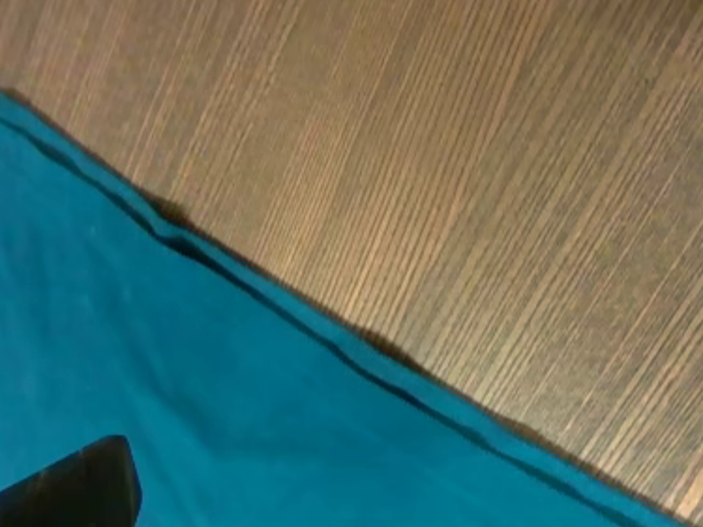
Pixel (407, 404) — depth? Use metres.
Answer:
0.247
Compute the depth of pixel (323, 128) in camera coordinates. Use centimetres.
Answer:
25.9
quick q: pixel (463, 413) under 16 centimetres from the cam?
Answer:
no
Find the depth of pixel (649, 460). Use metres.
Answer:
0.206
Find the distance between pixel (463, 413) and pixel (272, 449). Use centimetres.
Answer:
9.1
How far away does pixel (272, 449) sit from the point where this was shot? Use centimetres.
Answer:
27.8
